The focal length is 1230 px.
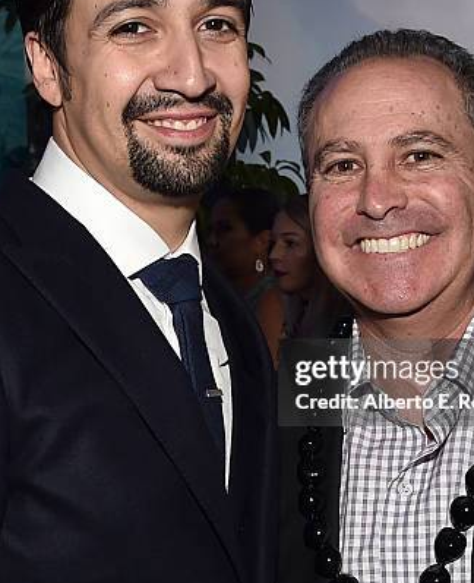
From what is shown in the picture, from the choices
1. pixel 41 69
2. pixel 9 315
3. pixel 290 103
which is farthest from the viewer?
pixel 290 103

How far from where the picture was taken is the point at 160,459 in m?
1.61

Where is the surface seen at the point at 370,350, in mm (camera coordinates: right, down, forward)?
(228, 101, 2086)

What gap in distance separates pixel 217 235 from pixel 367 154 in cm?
312

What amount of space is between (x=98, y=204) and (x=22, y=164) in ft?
13.8

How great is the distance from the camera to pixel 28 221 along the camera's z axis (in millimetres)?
1709

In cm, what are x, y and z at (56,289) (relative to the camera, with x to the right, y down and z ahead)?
(-24, 0, 163)

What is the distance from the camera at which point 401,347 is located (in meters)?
2.03

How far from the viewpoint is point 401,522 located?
1898mm

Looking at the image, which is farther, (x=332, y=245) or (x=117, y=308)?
(x=332, y=245)

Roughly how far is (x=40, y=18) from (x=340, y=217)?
56 centimetres

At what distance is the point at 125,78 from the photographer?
1752mm

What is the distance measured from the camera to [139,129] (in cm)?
175

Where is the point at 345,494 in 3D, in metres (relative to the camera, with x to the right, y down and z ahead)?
(0.17, 0.32, 1.97)

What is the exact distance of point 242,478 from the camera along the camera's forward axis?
1783 millimetres

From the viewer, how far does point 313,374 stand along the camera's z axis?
2.14 meters

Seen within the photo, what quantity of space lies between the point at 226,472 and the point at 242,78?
23.2 inches

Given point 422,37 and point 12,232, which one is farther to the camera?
point 422,37

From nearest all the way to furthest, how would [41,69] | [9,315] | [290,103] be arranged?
[9,315] < [41,69] < [290,103]

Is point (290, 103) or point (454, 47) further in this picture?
point (290, 103)

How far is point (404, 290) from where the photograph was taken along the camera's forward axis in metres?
1.95

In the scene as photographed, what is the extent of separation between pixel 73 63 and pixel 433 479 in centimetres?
84

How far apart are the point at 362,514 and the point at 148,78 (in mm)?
754
